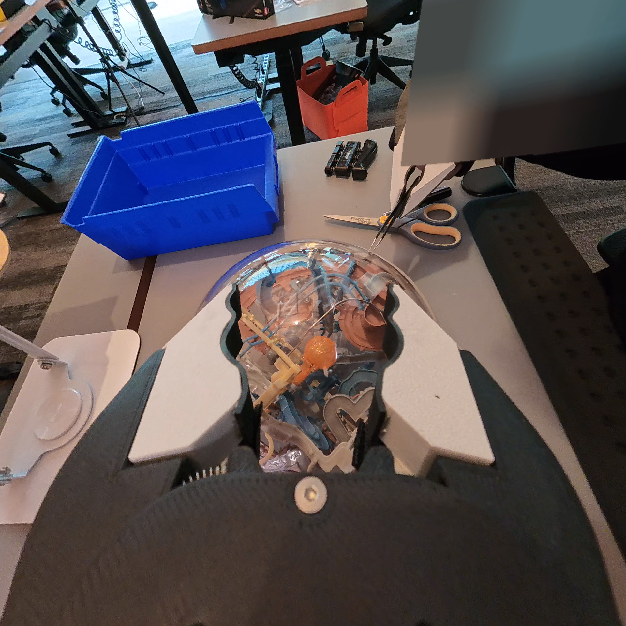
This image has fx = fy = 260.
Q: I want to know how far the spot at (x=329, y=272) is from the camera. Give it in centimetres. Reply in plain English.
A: About 18.9 cm from the camera.
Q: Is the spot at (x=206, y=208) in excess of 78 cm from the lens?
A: No
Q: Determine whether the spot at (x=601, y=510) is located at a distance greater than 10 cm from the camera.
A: Yes
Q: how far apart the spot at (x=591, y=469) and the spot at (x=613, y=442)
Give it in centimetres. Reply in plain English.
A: About 2.9 cm, straight-line.
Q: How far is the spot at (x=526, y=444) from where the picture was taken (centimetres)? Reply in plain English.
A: It's 6.1 cm away.
